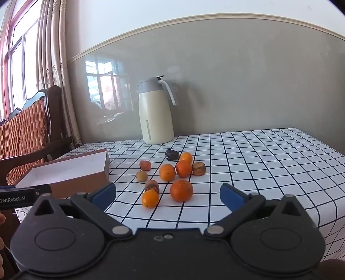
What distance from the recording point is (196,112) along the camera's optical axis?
0.715 metres

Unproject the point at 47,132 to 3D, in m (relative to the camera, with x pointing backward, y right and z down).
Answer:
(-0.736, -0.708, -0.081)

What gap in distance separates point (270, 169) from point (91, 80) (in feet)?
3.095

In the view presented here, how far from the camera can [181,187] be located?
0.276m

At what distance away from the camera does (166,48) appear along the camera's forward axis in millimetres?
655

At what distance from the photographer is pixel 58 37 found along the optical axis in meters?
0.689

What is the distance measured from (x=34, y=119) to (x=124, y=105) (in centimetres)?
62.8

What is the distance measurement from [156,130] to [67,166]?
376mm

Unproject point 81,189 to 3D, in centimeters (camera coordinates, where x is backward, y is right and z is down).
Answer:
(-33.9, -21.1, 10.5)

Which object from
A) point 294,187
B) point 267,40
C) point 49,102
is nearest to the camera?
point 294,187

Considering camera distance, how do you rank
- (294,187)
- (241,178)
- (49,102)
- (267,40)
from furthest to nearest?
(49,102) → (267,40) → (241,178) → (294,187)

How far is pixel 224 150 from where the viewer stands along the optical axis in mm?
494

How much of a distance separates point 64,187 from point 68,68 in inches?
34.39

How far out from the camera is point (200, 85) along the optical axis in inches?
26.51

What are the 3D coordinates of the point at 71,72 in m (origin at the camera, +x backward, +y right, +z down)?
(-0.811, -0.627, -0.475)

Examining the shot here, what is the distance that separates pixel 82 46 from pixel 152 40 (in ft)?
1.584

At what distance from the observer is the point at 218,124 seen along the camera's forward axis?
704 millimetres

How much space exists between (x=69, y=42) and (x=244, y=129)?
120.5 cm

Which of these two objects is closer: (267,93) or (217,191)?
(217,191)

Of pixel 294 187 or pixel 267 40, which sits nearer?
pixel 294 187

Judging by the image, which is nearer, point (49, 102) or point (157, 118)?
point (157, 118)

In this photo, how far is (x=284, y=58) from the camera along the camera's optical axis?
20.57 inches

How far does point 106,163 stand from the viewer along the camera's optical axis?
1.381 ft
